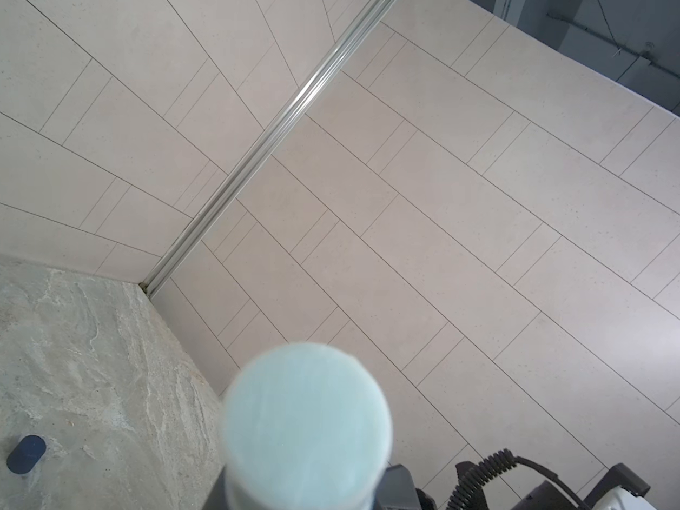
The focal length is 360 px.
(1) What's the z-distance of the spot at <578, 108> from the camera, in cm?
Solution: 77.8 centimetres from the camera.
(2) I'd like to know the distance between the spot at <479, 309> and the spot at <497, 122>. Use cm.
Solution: Around 35.6 centimetres.
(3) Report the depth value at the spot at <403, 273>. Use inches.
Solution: Depth: 30.4 inches.
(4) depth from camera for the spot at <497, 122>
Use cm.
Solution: Estimated at 79.9 centimetres.
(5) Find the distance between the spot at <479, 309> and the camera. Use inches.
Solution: Estimated at 29.0 inches.
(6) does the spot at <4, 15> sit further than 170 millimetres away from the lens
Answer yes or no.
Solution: Yes
